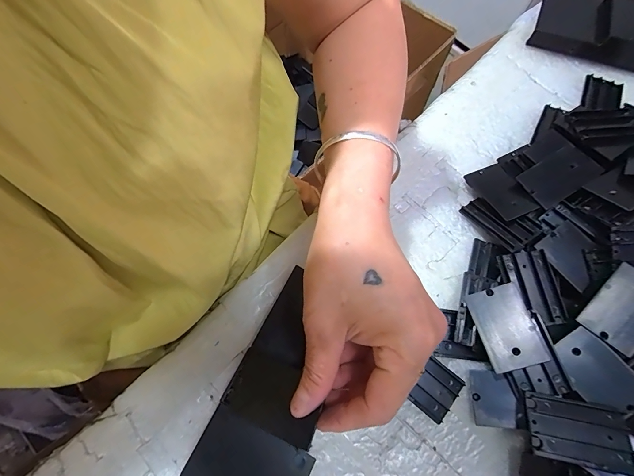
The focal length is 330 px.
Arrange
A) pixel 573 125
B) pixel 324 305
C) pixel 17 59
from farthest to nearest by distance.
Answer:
pixel 573 125
pixel 324 305
pixel 17 59

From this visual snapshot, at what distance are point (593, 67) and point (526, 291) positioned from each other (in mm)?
266

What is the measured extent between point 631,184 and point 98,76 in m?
0.355

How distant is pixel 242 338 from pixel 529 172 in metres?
0.275

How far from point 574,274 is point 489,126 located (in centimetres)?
15.4

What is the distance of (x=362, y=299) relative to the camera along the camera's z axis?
0.512 ft

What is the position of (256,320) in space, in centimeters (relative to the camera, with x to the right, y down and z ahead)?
(-4.6, 6.3, 25.0)

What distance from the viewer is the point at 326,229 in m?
0.175

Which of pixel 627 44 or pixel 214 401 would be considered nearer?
pixel 214 401

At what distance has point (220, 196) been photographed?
178mm

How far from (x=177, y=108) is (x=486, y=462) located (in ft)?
0.935

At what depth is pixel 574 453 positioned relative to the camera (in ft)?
0.645

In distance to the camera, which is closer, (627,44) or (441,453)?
(441,453)

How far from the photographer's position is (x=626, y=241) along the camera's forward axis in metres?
0.234

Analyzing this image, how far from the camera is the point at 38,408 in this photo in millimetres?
732

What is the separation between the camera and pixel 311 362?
175 mm

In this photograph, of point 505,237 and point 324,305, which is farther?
point 505,237

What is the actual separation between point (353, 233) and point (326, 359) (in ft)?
0.223

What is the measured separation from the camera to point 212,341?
0.245 metres

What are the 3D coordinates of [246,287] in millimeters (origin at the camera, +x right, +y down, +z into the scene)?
(-57, 39, 262)

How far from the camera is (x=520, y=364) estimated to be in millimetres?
222

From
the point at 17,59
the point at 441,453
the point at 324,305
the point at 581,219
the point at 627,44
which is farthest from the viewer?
the point at 627,44

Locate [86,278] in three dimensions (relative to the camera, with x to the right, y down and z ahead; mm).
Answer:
(-102, 18, 145)
